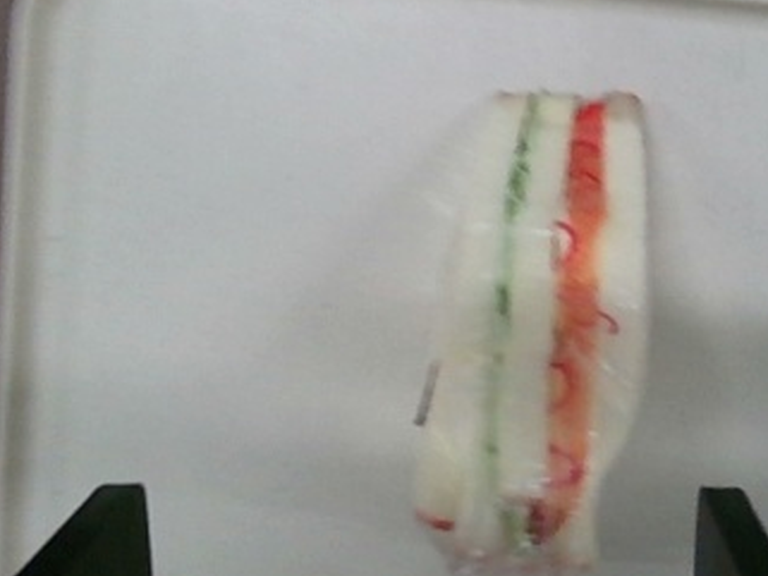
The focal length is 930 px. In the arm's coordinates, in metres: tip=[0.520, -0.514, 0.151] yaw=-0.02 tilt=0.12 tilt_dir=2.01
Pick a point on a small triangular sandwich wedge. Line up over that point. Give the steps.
Small triangular sandwich wedge: pixel (527, 335)
Spot straight below the gripper: (475, 365)
Error right in the picture ~ 0.015 m
Error up in the picture ~ 0.008 m
Picture right, in the arm's axes = (cos(yaw), sin(yaw)) = (cos(-0.02), sin(-0.02)) = (1.000, -0.020)
Picture up, in the arm's axes = (-sin(yaw), cos(yaw)) = (0.020, 1.000)
Move = error right * picture right + error up * picture up = 0.015 * (1.000, -0.020) + 0.008 * (0.020, 1.000) = (0.015, 0.008) m
New position = tip + move = (0.520, -0.514) + (0.015, 0.008) = (0.535, -0.506) m
Length of the move = sqrt(0.015**2 + 0.008**2) = 0.017 m
Lined up before the move (within 0.02 m)? 0.017 < 0.02, so yes
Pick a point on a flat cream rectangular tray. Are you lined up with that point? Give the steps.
Flat cream rectangular tray: pixel (156, 240)
Spot straight below the gripper: (475, 365)
Error right in the picture ~ -0.110 m
Error up in the picture ~ 0.033 m
Picture right, in the arm's axes = (cos(yaw), sin(yaw)) = (cos(-0.02), sin(-0.02)) = (1.000, -0.020)
Picture up, in the arm's axes = (-sin(yaw), cos(yaw)) = (0.020, 1.000)
Move = error right * picture right + error up * picture up = -0.110 * (1.000, -0.020) + 0.033 * (0.020, 1.000) = (-0.109, 0.035) m
New position = tip + move = (0.520, -0.514) + (-0.109, 0.035) = (0.411, -0.479) m
Length of the move = sqrt((-0.109)**2 + 0.035**2) = 0.114 m
Lined up (within 0.02 m)? 0.114 >= 0.02, so no
